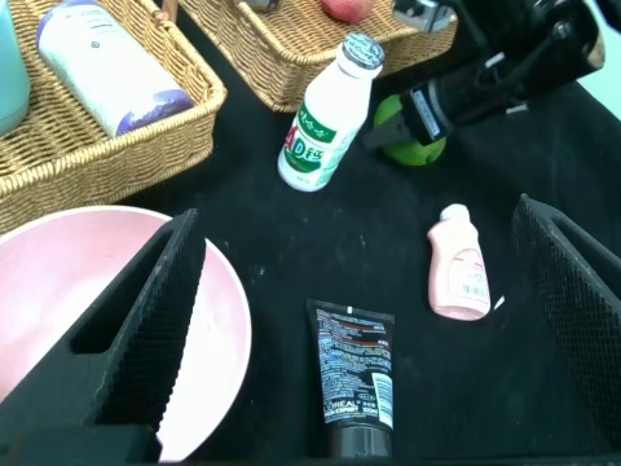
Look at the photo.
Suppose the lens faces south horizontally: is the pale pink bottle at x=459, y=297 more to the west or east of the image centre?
west
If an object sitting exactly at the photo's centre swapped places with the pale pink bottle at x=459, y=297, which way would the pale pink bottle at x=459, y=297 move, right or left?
left
